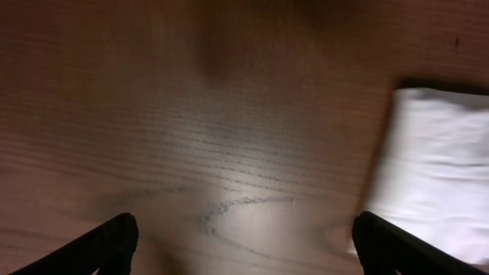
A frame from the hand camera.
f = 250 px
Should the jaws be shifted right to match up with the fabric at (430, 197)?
Yes
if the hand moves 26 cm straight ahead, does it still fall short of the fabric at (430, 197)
No
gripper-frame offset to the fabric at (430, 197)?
16.7 cm to the right; 7.4 cm down; 10.6 cm forward
